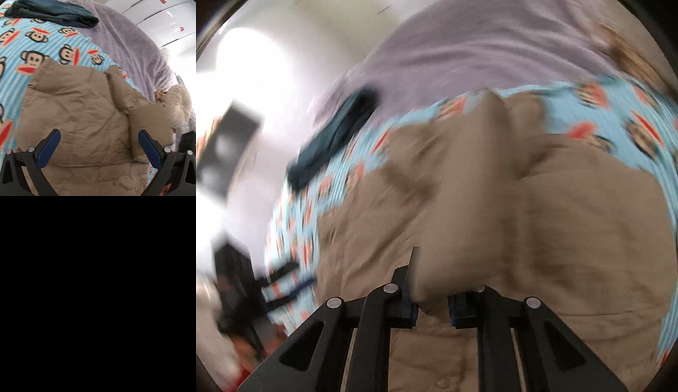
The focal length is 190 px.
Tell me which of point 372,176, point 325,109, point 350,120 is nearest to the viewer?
point 372,176

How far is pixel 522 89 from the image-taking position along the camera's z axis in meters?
0.285

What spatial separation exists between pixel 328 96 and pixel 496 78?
0.780 meters

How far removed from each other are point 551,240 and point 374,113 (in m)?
0.539

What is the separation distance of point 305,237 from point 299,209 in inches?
5.67

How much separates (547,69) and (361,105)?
0.518 meters

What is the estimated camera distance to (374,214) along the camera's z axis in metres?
0.265

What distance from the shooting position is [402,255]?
0.726 feet

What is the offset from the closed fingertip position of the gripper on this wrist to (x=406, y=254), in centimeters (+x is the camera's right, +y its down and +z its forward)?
(-3.2, 2.4, 9.0)

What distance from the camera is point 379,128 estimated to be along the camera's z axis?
43.1 centimetres

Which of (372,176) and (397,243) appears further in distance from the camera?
(372,176)

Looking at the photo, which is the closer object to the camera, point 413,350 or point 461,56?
point 413,350

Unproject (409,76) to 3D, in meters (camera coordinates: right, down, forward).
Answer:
(-0.071, -0.407, 0.481)

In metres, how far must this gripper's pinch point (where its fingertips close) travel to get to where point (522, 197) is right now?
0.123

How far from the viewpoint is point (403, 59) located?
521 millimetres

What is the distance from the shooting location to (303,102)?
49.97 inches

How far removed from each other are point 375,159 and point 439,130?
0.181 meters

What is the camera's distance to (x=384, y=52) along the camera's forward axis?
1.819 feet

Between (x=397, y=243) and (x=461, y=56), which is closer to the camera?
(x=397, y=243)

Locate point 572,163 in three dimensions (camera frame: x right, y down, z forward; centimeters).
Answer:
(17.2, -5.1, 17.3)

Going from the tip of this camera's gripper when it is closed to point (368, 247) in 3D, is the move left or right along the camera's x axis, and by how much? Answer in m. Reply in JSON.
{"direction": "left", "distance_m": 0.093}

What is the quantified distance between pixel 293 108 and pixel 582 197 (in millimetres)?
2013

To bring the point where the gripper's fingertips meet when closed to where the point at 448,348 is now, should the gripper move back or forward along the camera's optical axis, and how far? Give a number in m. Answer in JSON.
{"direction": "forward", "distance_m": 0.033}

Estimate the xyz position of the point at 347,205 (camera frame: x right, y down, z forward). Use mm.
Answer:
(-152, 0, 308)

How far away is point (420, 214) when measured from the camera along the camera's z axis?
24.4 centimetres

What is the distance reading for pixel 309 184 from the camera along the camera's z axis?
52.5 centimetres

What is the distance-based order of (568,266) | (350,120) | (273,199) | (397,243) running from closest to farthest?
(568,266), (397,243), (350,120), (273,199)
